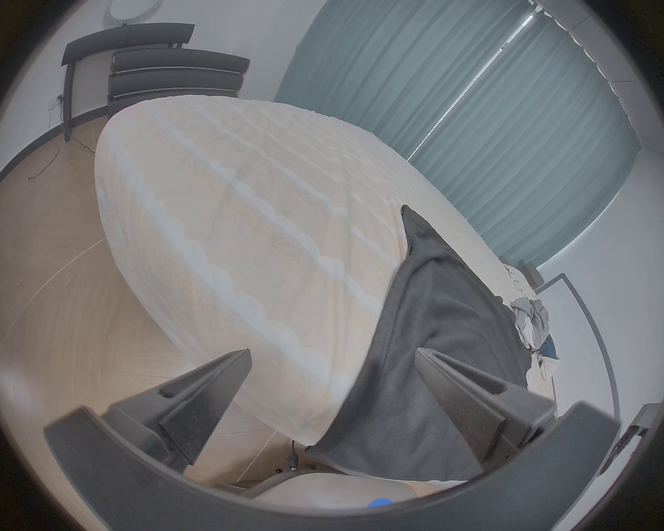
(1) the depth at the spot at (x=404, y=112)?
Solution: 46.0 in
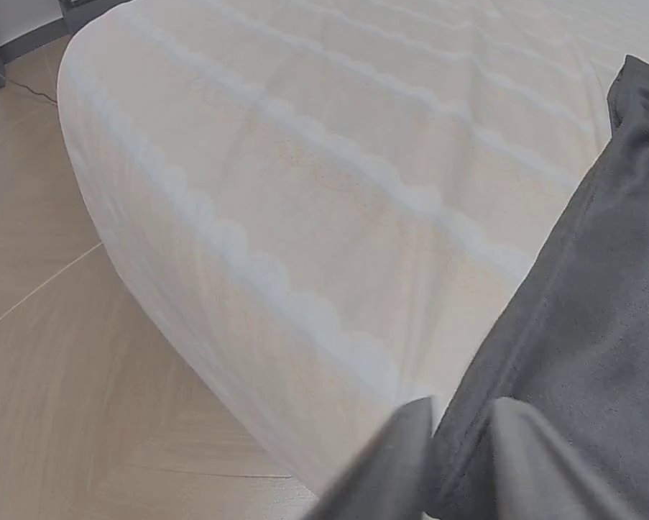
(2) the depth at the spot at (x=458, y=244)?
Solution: 6.4 in
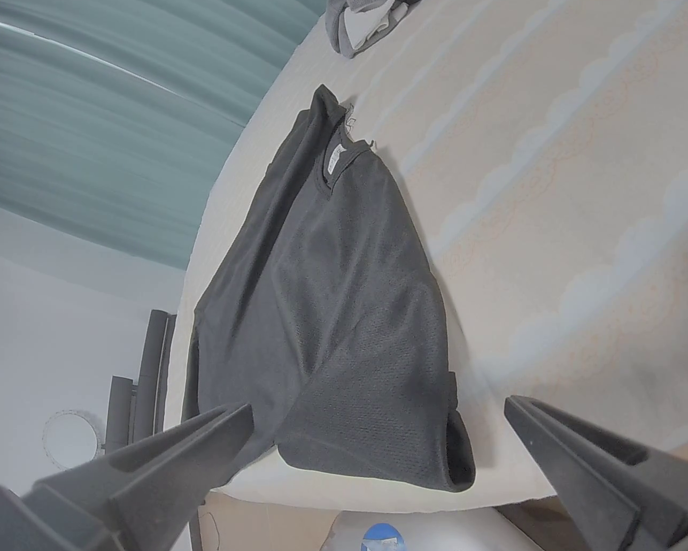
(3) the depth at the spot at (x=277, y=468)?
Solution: 9.3 in
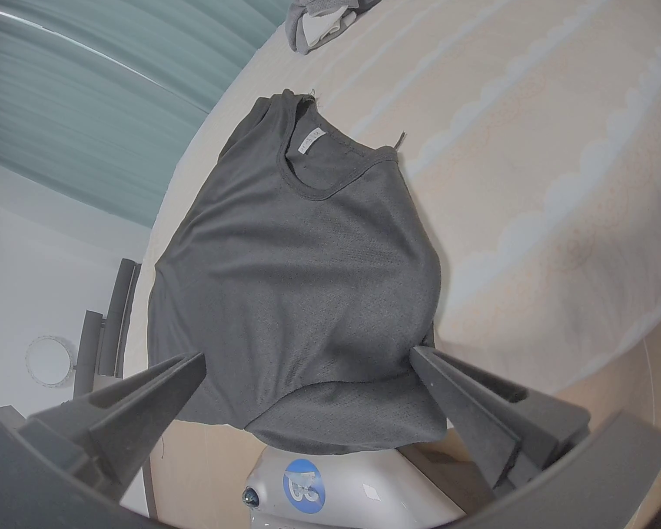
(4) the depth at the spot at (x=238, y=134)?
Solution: 13.7 in
